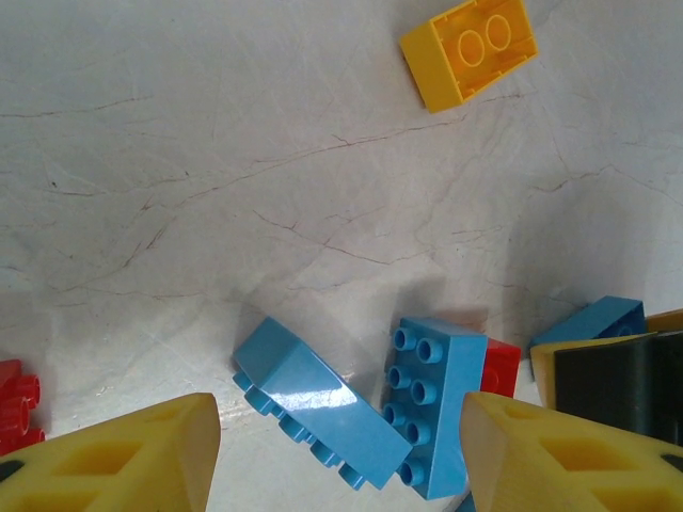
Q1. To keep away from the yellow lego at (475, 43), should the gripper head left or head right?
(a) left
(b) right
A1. a

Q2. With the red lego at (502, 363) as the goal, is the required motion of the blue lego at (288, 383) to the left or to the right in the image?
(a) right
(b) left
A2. a

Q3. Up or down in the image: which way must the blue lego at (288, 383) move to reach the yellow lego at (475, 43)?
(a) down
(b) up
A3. b

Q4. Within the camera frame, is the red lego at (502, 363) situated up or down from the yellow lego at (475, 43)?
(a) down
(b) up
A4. a

